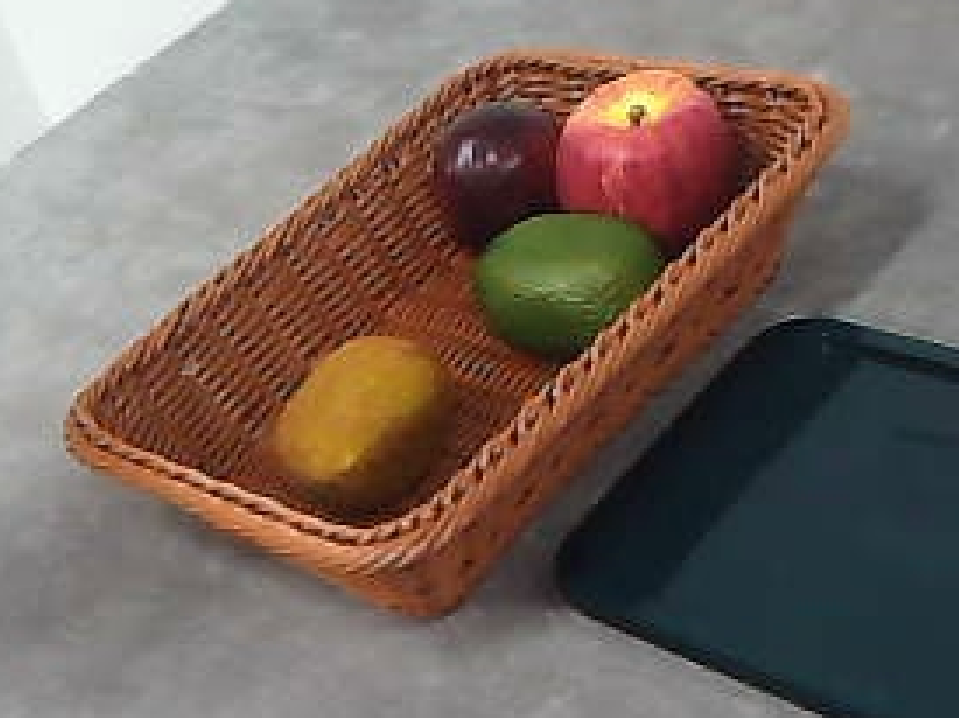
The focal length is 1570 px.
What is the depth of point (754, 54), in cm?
77.1
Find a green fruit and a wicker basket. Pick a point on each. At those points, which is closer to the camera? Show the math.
Green fruit: pixel (561, 278), depth ≈ 58.6 cm
Wicker basket: pixel (365, 260), depth ≈ 67.5 cm
Depths: 58.6 < 67.5
Closer: green fruit
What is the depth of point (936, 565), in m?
0.503
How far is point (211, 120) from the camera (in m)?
0.895
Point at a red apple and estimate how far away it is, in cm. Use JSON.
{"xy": [645, 155], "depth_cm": 59.8}
